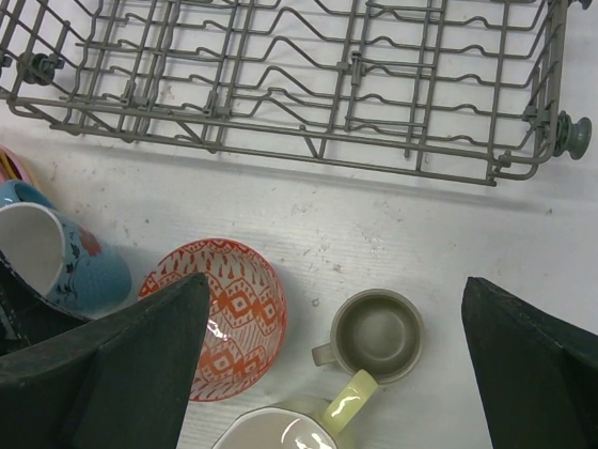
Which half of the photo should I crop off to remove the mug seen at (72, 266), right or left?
Left.
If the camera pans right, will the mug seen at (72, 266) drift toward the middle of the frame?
No.
